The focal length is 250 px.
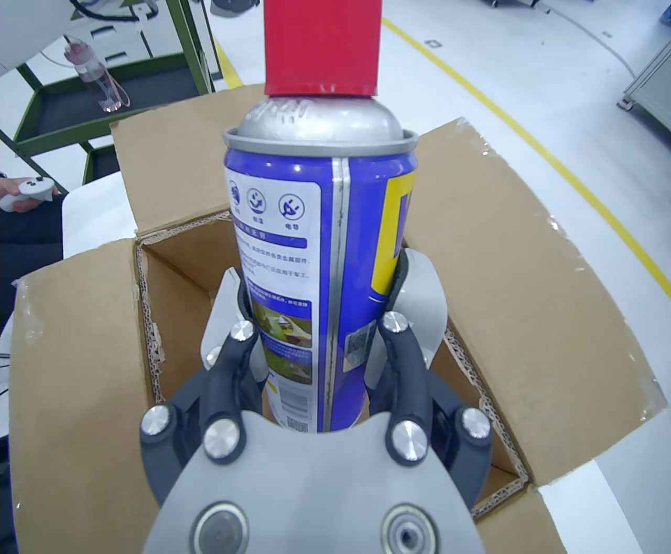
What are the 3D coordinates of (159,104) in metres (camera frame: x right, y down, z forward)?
(-0.525, -0.515, 0.745)

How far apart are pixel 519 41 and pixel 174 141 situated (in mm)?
3406

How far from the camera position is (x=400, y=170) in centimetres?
7.2

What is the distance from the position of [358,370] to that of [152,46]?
1925 mm

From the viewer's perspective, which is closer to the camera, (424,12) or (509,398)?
(509,398)

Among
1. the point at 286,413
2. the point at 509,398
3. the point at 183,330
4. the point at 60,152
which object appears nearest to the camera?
the point at 286,413

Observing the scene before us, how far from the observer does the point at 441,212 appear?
22.6 centimetres

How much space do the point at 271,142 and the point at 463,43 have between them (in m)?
2.989

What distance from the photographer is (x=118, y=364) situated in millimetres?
181

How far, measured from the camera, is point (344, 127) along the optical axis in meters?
0.065

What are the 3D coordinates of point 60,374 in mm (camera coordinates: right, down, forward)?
(-206, 82, 177)

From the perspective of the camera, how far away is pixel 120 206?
427mm

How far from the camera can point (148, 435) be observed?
65 millimetres

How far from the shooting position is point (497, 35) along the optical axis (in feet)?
6.943

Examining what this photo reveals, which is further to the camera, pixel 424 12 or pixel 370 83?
pixel 424 12

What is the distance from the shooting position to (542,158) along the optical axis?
1426 millimetres

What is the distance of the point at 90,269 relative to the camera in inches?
8.27

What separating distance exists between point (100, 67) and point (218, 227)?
941 mm

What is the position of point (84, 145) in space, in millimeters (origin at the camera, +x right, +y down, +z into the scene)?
(-1074, -544, 1027)

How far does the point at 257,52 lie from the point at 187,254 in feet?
6.843

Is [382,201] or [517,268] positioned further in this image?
[517,268]

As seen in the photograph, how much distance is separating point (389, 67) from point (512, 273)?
2213 millimetres

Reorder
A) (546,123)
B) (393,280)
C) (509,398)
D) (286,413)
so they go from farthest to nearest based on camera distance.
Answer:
(546,123), (509,398), (286,413), (393,280)
